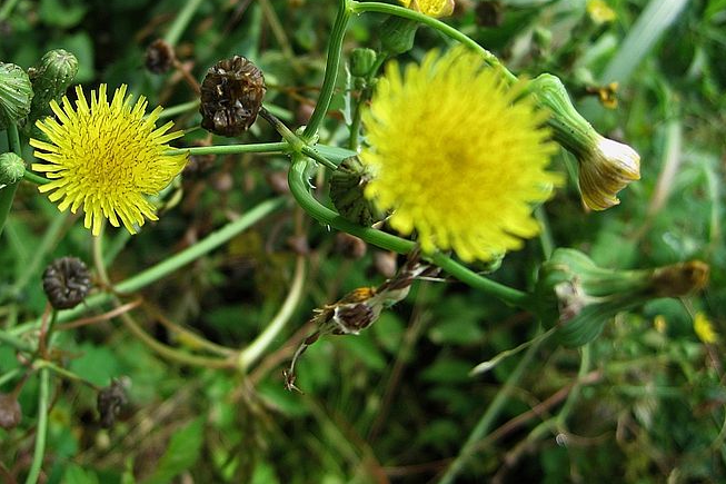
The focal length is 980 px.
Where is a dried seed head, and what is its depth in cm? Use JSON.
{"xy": [231, 96], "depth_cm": 13.7}
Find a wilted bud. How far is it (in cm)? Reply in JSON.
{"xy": [604, 290], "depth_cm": 12.9}
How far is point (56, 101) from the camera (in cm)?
13.6
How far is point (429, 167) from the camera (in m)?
0.121
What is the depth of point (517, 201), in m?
0.122
